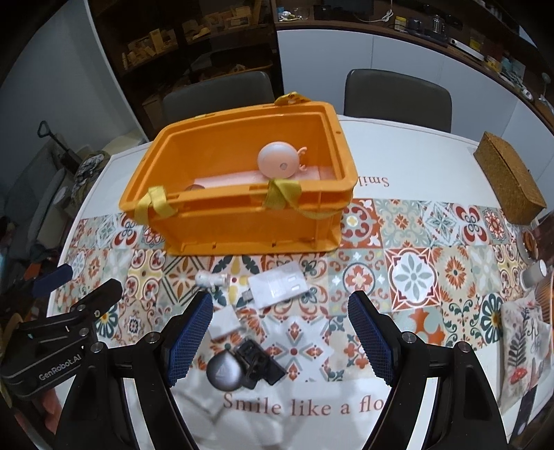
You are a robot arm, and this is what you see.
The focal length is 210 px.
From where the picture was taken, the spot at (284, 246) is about 12.3 inches away.
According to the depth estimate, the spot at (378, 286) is 11.1 inches from the camera.
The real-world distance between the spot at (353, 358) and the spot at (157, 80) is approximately 62.0 inches.
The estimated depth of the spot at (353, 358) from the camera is 9.4 inches.
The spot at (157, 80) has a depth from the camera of 35.1 inches.
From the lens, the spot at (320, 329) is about 10.4 inches away.
